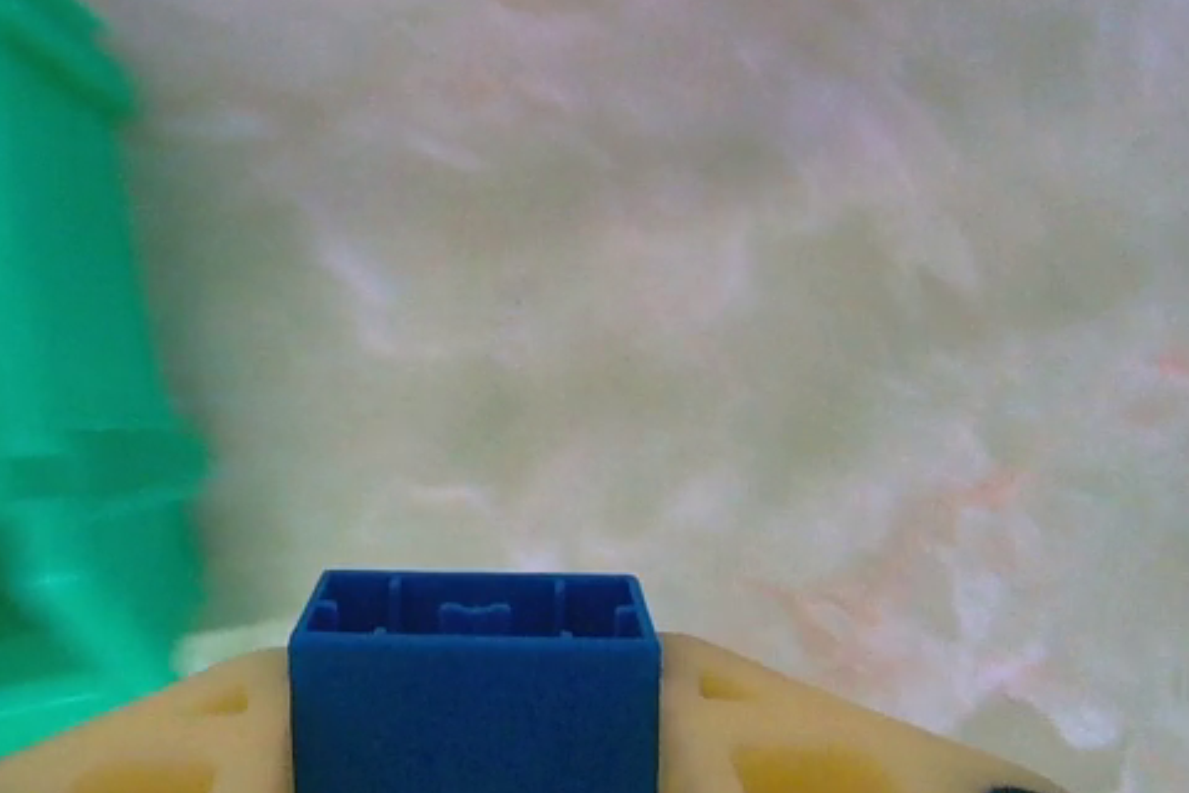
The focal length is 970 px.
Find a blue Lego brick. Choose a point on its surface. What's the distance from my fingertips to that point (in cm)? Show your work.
Where the fingertips would meet: pixel (470, 694), depth ~ 9.3 cm
Blue Lego brick: pixel (476, 712), depth ~ 7.5 cm
Ahead = object depth - fingertip depth = 7.5 - 9.3 = -1.8 cm
Right of the fingertips ~ 0.0 cm
Down from the fingertips ~ -0.6 cm
Distance = sqrt(ahead**2 + right**2 + down**2) = sqrt((-1.8)**2 + 0.0**2 + (-0.6)**2) = 1.9 cm
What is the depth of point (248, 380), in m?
0.227
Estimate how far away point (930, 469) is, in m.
0.210
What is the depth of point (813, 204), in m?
0.218
